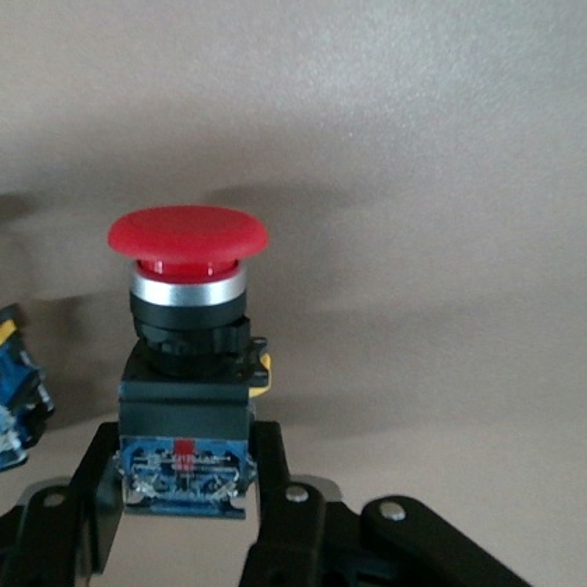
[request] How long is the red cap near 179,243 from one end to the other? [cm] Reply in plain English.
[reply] 3.9 cm.
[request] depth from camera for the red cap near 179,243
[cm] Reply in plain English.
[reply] That's 12.8 cm.
